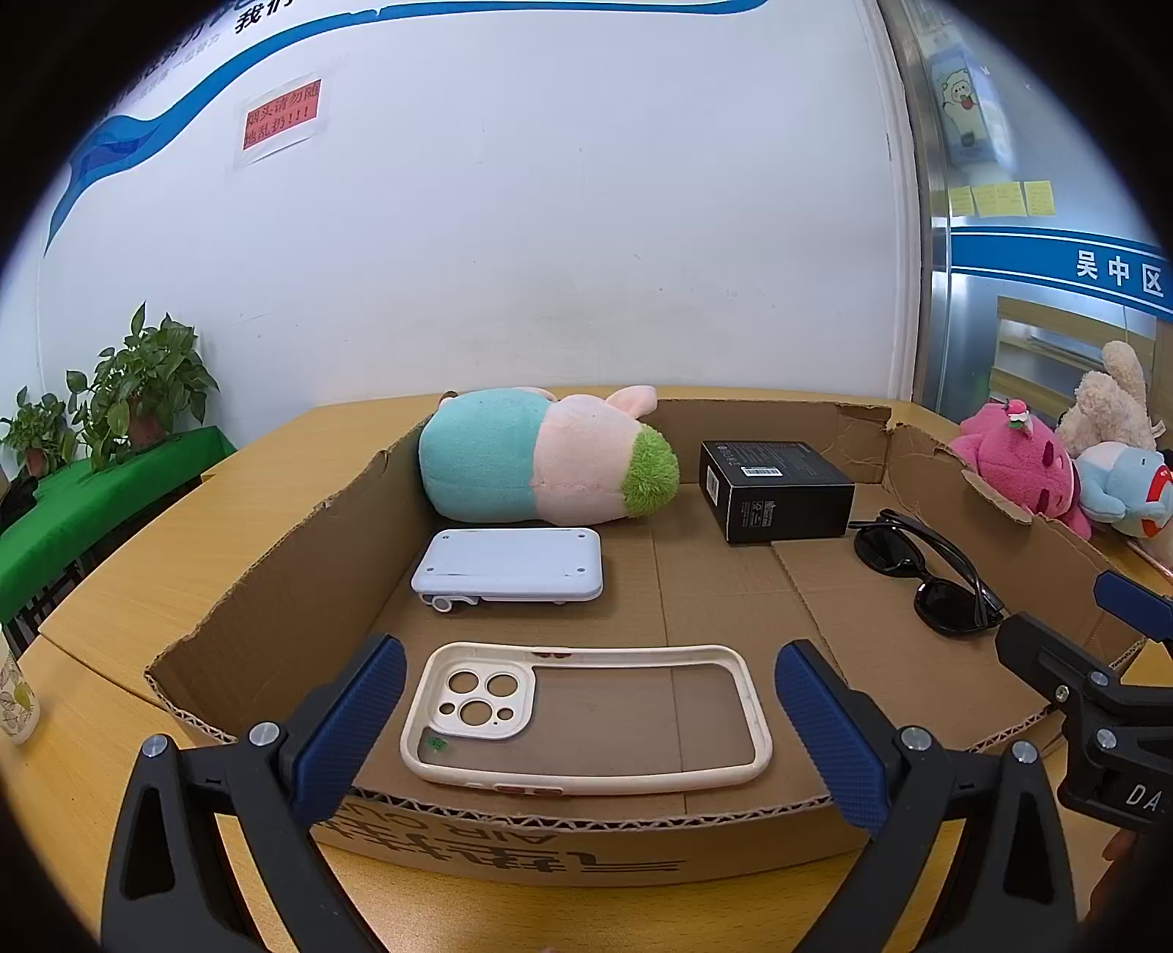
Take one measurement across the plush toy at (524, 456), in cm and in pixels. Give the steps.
Actual size ~ 17.3 cm
Opposite edges: (419, 458), (674, 454)
Apparent size = sqrt((674 - 419)**2 + (458 - 454)**2) = 255 px
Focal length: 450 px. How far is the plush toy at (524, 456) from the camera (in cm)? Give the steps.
Distance = focal length * actual size / apparent size = 450 * 17.3 / 255 = 30.5 cm
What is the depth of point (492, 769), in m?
0.155
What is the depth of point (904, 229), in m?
0.669
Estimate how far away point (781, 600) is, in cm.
25.1
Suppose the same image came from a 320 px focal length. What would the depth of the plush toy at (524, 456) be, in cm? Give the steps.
Distance = focal length * actual size / apparent size = 320 * 17.3 / 255 = 21.7 cm
